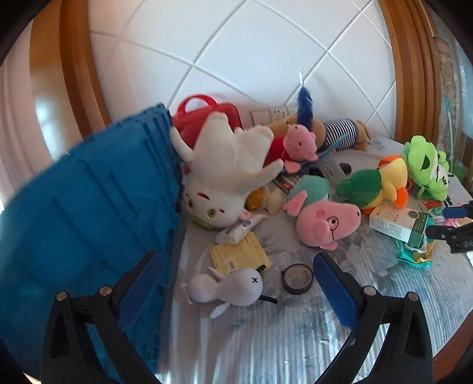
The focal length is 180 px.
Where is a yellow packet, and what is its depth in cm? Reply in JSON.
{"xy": [239, 254], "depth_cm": 35.2}
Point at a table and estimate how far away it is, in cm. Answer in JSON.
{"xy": [295, 340], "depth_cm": 20.3}
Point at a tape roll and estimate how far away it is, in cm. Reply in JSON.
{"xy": [297, 278], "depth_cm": 28.2}
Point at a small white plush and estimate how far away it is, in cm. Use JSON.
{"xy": [227, 287], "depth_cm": 26.5}
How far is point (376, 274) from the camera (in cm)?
24.2
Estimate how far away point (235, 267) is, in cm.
33.0
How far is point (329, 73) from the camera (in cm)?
59.7
